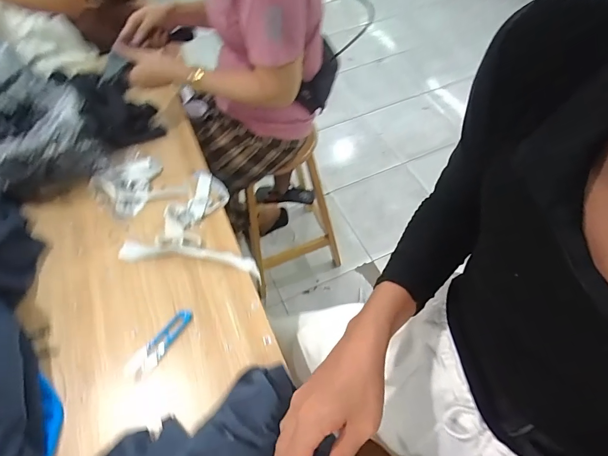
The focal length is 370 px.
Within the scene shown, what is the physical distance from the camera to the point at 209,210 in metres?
0.698

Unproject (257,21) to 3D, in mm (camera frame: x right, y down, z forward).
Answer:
(-82, -365, 651)

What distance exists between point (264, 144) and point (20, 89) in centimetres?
53.5

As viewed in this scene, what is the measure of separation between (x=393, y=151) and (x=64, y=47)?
4.967 ft

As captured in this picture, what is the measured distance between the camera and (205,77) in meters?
0.743

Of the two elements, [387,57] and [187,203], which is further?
[387,57]

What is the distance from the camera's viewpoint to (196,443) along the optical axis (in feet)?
1.436

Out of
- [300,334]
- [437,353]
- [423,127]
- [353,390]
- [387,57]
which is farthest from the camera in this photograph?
[387,57]

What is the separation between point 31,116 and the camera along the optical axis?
737 mm

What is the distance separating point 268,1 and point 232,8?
9.1cm

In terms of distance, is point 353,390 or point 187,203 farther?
point 187,203

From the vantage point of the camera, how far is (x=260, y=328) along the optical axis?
1.876 ft

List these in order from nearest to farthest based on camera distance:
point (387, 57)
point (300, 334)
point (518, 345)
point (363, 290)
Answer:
1. point (518, 345)
2. point (300, 334)
3. point (363, 290)
4. point (387, 57)

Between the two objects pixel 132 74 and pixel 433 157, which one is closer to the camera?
pixel 132 74

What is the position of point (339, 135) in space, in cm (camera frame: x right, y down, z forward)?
(18.9, -49.6, 197.0)

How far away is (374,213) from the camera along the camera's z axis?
1.712 m

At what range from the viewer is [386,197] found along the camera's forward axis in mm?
1758

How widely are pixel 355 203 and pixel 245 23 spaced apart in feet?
3.845

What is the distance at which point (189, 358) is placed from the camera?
56.3 centimetres

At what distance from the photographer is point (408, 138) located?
2026mm

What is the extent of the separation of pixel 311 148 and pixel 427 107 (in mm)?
1343

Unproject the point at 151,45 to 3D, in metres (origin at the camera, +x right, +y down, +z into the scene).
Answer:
(-0.331, -0.397, 0.801)

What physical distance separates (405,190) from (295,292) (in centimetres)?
73.0
